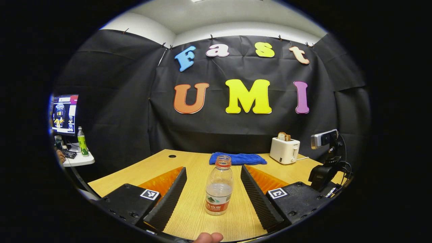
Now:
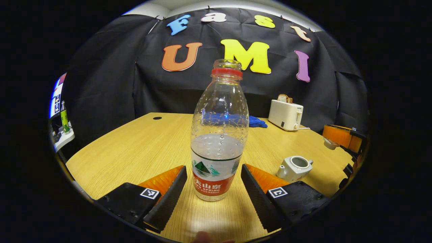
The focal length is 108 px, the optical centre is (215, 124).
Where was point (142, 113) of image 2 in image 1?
[158, 149]
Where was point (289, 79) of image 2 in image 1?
[289, 114]
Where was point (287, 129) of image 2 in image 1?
[285, 163]
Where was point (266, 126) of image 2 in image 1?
[265, 163]
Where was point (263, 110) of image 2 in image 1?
[265, 146]
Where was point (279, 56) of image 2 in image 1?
[279, 92]
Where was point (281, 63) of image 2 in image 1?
[281, 99]
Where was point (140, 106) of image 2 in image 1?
[155, 142]
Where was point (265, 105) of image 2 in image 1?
[267, 142]
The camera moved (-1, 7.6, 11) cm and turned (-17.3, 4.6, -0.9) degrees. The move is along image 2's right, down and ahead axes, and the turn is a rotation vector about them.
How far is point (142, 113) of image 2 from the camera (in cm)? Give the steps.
Same point in image 1: (158, 149)
Lens distortion: too large to triangulate
Depth ≈ 71.1 cm
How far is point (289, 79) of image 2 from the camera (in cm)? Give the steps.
Same point in image 1: (289, 114)
Lens distortion: too large to triangulate
Depth ≈ 56.1 cm
